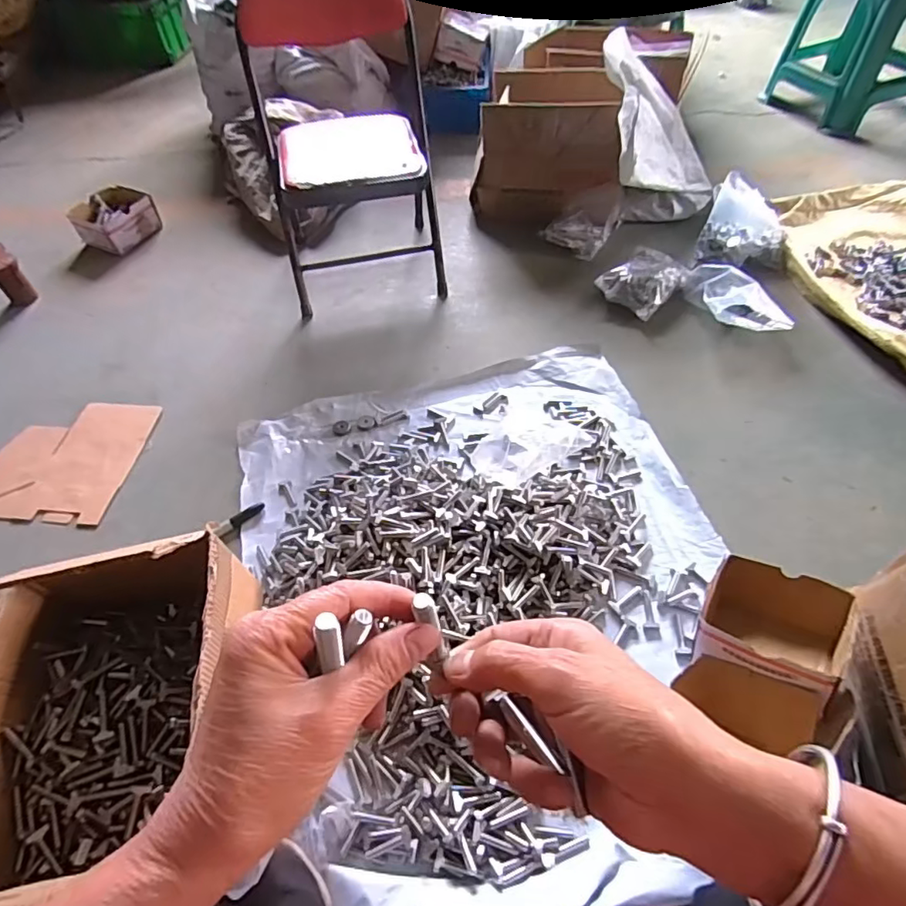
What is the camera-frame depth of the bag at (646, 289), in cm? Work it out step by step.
Edge pixels: (616, 304), (670, 256)
Physical span across the line of sight ≈ 15.4 cm
Apparent span = sqrt((670 - 616)^2 + (304 - 256)^2) = 72 px
Focal length ≈ 540 px
Distance from the camera = focal length * physical span / apparent span = 540 * 15.4 / 72 = 115.5 cm
